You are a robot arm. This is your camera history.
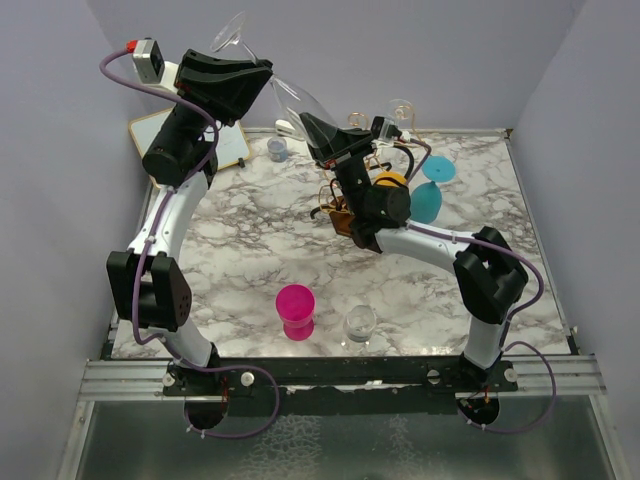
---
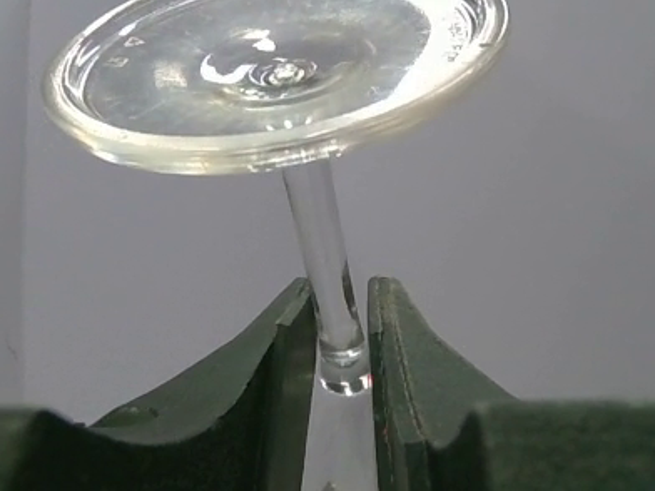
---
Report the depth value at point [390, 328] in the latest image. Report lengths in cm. 11.0 cm
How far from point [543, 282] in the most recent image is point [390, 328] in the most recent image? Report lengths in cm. 75.7 cm
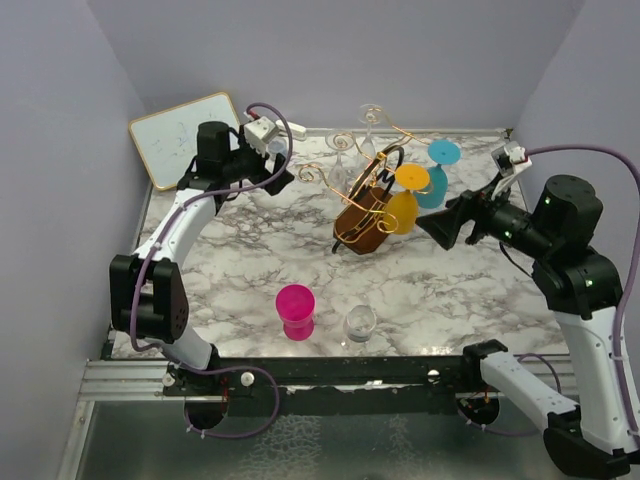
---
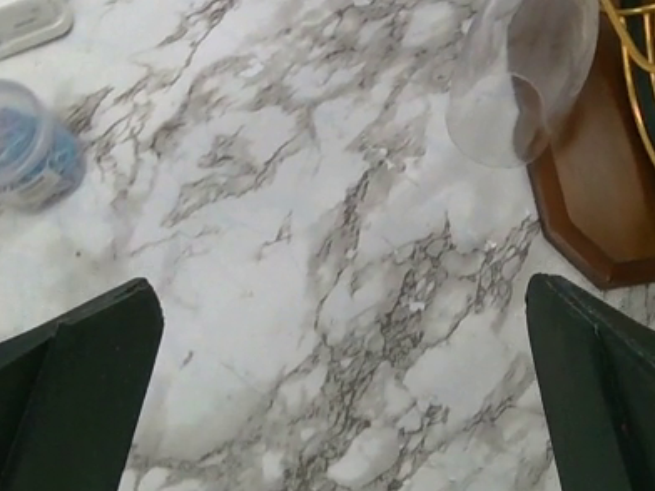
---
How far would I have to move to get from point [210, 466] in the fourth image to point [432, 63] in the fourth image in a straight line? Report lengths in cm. 26.8 cm
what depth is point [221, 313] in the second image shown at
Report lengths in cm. 87.5 cm
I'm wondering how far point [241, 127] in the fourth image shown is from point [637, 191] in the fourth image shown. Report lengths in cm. 23.5 cm
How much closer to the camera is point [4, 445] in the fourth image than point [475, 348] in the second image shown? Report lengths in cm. 74.5 cm
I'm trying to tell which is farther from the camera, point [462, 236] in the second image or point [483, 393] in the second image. point [462, 236] in the second image
